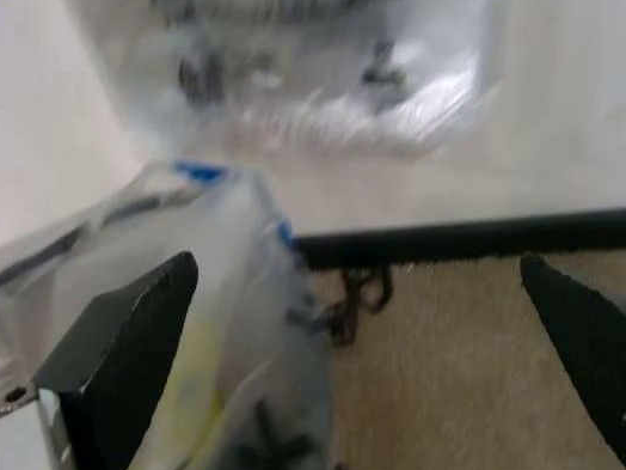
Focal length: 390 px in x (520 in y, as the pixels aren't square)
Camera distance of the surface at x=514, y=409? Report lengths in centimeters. It's 41.4 cm away.
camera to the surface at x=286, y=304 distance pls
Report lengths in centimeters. Around 20.4 cm.
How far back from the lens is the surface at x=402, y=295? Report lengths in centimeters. About 51.1 cm.
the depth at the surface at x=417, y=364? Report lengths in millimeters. Around 460 mm.
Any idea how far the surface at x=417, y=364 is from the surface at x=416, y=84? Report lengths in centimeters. It comes to 25.8 cm.
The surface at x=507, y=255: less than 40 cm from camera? No
